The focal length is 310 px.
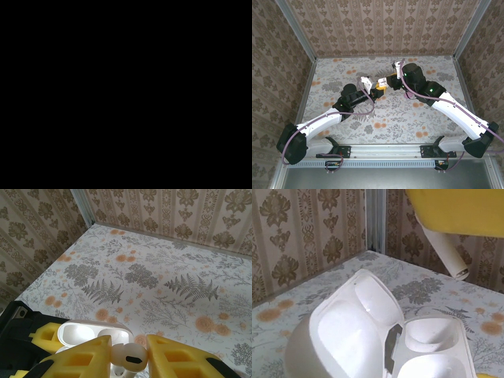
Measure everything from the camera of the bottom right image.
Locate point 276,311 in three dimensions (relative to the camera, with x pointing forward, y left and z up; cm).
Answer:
(61.5, 18.6, -5.1)

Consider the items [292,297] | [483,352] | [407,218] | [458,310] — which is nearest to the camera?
[483,352]

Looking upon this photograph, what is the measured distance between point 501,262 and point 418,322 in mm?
670

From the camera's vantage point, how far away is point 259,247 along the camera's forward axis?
25.21 inches

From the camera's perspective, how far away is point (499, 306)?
24.35 inches

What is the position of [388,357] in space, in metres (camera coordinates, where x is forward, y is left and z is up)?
(0.072, -0.002, -0.017)

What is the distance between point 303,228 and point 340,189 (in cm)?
13.8

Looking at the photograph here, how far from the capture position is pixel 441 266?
32.11 inches

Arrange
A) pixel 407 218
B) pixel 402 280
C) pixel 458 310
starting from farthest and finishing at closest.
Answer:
1. pixel 407 218
2. pixel 402 280
3. pixel 458 310

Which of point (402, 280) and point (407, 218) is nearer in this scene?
point (402, 280)

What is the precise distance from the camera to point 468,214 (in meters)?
0.07

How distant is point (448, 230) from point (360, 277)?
1.15 inches

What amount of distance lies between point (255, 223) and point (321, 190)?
17.0 centimetres

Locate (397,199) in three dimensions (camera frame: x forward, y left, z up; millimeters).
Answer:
(818, -53, 222)

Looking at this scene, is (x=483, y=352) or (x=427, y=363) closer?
(x=427, y=363)

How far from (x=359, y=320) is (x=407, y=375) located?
0.055 ft

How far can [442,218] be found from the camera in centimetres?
7.7

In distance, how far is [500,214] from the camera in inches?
2.56

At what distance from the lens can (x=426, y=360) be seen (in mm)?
71

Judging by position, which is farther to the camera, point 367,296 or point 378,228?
point 378,228

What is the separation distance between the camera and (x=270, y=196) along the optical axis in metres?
0.62

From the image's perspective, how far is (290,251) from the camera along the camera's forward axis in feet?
2.31

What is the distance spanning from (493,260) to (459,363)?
2.277 ft
